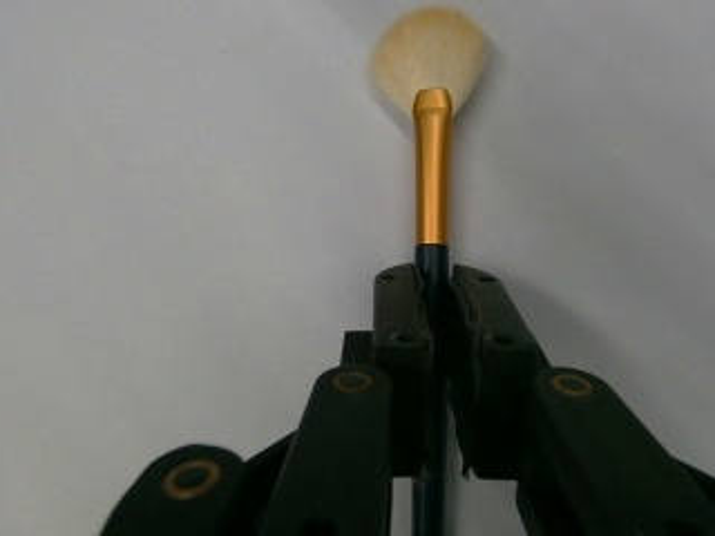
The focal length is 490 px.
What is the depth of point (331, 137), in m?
0.12
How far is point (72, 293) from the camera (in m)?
0.12
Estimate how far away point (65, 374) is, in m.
0.12
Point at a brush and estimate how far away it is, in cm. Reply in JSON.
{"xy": [427, 59], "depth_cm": 9.0}
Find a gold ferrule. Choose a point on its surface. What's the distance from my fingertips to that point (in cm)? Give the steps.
Where the fingertips would meet: at (422, 296), depth ≈ 11.2 cm
Gold ferrule: at (432, 101), depth ≈ 8.9 cm
Forward = object depth − fingertip depth = 8.9 − 11.2 = -2.3 cm
Right of the fingertips ≈ 0.0 cm
Down from the fingertips ≈ -3.7 cm
Distance = √(forward² + right² + down²) = √((-2.3)² + 0.0² + (-3.7)²) = 4.4 cm
